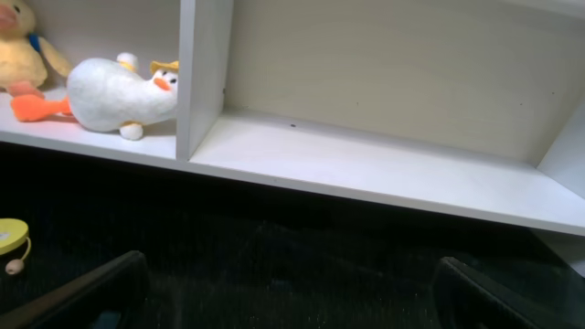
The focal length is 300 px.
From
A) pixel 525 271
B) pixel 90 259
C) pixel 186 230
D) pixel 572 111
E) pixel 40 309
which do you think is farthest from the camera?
pixel 572 111

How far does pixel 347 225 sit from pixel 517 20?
377 mm

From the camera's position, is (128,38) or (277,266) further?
(128,38)

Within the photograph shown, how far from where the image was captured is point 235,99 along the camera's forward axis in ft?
1.545

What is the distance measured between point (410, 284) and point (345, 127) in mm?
252

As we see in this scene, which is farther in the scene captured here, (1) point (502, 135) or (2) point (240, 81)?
(1) point (502, 135)

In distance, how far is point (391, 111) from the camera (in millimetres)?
481

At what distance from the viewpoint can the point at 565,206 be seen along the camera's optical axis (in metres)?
0.393

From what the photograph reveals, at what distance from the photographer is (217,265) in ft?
1.029

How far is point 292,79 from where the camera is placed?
456 millimetres

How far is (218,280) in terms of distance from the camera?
0.298 m

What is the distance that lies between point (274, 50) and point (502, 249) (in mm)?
436

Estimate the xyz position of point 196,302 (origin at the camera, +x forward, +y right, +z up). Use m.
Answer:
(0.273, -0.086, -0.123)

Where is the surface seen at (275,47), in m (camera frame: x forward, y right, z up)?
(0.434, -0.022, 0.175)

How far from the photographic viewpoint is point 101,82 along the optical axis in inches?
11.58

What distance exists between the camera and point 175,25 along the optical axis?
0.405m

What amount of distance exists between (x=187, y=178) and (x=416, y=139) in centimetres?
37.3

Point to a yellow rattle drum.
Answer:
(11,235)
